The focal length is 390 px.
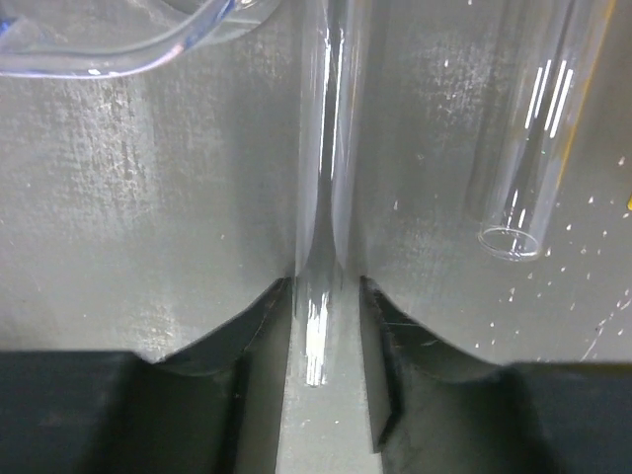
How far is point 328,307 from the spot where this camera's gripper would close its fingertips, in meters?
0.01

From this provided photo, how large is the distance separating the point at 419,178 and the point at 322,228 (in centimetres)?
3.9

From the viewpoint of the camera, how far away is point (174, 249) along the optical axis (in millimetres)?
146

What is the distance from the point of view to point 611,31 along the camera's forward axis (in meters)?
0.11

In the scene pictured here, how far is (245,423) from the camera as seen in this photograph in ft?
0.22

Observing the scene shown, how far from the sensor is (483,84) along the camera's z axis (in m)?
0.12

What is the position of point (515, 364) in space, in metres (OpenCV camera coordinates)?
(0.017, 0.011, 0.034)

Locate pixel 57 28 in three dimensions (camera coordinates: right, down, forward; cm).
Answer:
(-7.6, -6.1, 11.0)

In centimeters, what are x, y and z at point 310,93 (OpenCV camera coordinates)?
(-0.3, -4.5, 11.9)

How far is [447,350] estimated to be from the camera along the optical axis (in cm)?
7.9

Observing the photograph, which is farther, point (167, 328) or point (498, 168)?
point (167, 328)

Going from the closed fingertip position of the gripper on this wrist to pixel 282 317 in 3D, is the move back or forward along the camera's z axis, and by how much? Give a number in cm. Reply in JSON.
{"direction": "back", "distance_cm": 3.3}

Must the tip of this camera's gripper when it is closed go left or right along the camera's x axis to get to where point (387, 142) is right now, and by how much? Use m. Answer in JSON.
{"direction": "right", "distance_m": 0.021}

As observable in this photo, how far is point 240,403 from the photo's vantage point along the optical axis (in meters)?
0.06

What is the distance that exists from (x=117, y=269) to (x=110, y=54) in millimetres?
78

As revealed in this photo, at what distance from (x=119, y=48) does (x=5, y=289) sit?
0.11 meters

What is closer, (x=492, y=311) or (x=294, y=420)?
(x=492, y=311)

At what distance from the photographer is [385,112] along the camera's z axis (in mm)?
122

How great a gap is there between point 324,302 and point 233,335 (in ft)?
0.24

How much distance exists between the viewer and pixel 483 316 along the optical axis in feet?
0.53

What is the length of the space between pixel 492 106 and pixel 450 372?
4.17 inches

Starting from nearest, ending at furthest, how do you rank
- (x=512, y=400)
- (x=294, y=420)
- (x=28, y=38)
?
(x=512, y=400) → (x=28, y=38) → (x=294, y=420)

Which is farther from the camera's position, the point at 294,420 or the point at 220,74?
the point at 294,420

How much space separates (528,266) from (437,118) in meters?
0.07

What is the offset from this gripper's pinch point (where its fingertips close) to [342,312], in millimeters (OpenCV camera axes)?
(8, 12, 11)

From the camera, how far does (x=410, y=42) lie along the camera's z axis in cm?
11.2

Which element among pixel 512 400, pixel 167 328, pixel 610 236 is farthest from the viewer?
pixel 167 328
